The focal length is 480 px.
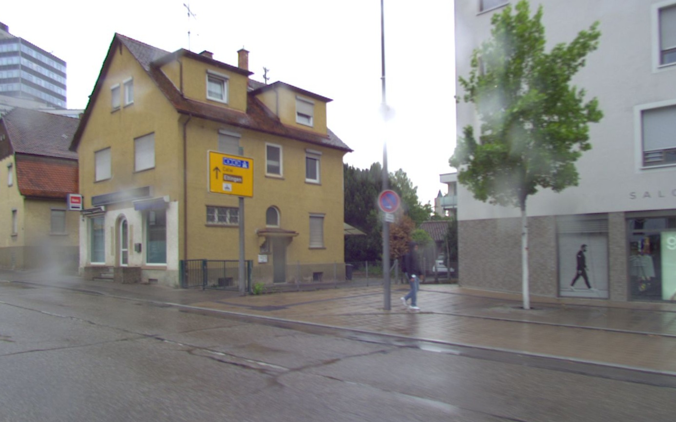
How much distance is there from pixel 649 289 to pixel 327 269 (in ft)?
46.0

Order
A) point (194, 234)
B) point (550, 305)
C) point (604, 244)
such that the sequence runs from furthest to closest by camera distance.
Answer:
point (194, 234) > point (604, 244) > point (550, 305)

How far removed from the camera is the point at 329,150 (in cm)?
2506

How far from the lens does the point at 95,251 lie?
2416 cm

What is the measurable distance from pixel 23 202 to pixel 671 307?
1318 inches

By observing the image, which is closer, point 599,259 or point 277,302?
point 277,302

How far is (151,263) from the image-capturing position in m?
20.0

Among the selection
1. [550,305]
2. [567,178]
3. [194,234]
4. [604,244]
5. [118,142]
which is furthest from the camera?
[118,142]

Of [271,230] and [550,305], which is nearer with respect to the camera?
[550,305]

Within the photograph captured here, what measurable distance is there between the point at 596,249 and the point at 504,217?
323 centimetres

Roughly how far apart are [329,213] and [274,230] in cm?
400

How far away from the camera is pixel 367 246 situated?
35.0 metres

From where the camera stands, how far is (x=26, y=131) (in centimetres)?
3278

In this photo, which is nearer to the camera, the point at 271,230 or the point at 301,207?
the point at 271,230

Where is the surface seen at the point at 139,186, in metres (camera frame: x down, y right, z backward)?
(-1.00, -8.40, -20.37)

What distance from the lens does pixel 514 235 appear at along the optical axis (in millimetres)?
17879

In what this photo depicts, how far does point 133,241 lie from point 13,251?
15587mm

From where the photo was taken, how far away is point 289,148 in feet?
76.7

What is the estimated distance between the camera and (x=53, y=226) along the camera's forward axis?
31.0m

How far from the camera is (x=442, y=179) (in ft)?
175

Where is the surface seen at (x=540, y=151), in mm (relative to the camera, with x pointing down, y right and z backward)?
(-1413, 4966, -12111)

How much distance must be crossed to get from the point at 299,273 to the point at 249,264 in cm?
304

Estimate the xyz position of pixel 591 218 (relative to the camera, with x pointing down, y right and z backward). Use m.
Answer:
(0.25, 8.45, -16.36)
